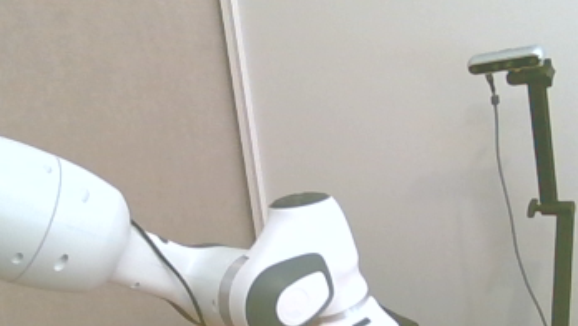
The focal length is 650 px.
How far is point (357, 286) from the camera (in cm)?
73.1
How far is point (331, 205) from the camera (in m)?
0.70
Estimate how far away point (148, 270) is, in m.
0.68
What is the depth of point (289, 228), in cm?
67.9
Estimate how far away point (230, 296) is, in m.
0.66
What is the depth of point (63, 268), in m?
0.51
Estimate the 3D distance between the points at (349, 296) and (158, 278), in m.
0.21
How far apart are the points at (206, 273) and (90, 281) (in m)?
0.18
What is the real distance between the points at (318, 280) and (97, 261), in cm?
23.5
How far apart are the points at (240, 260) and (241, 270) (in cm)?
1.9
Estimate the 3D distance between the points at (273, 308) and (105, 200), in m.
0.20
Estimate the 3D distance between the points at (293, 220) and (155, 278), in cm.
15.7
